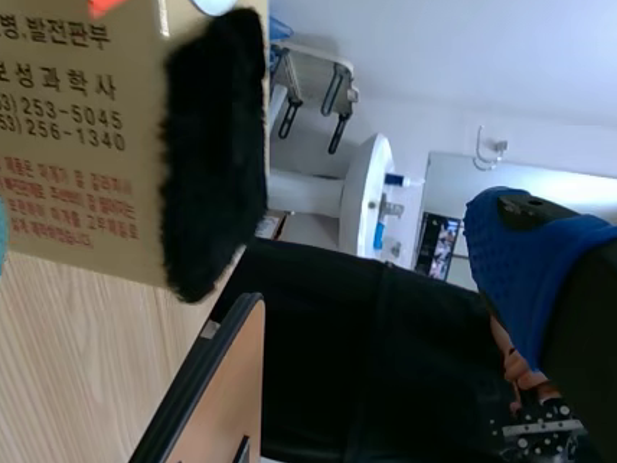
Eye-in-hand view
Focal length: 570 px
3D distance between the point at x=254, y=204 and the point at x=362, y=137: 2396mm
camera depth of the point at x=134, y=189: 190mm
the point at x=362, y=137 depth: 2578mm
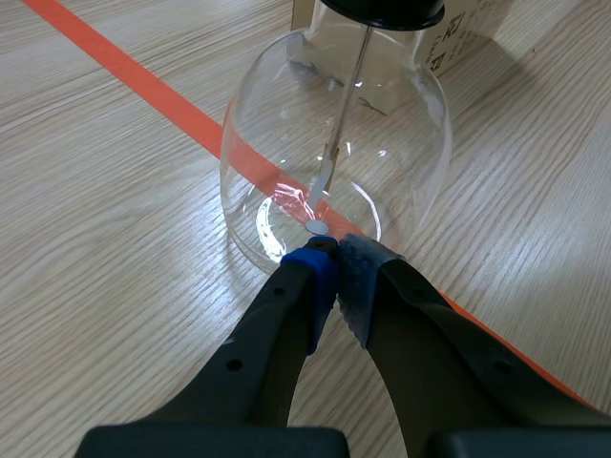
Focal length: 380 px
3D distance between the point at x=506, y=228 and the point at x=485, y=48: 200mm
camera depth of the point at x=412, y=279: 94mm
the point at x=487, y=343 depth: 70mm
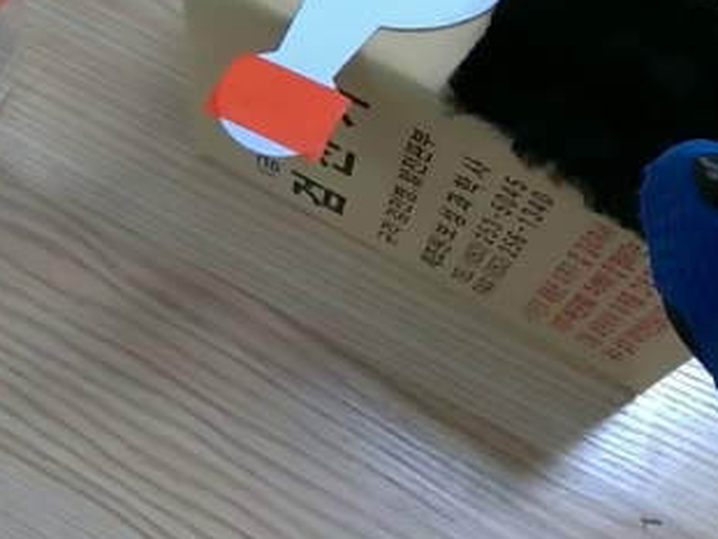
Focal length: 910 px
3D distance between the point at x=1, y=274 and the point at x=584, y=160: 195mm
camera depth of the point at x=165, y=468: 283mm
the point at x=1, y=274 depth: 301mm
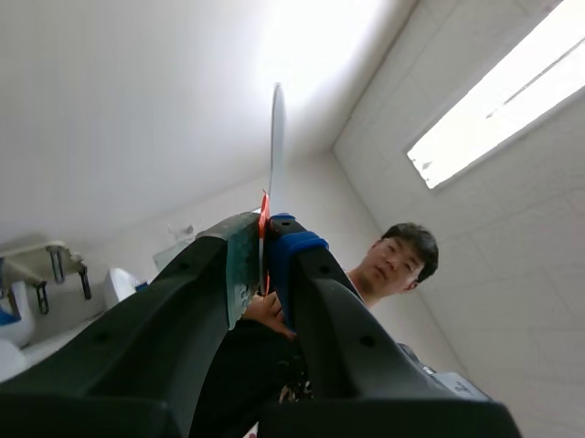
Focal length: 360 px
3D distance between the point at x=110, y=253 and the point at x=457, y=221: 2095mm
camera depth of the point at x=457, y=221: 1814mm
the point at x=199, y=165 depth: 1970mm
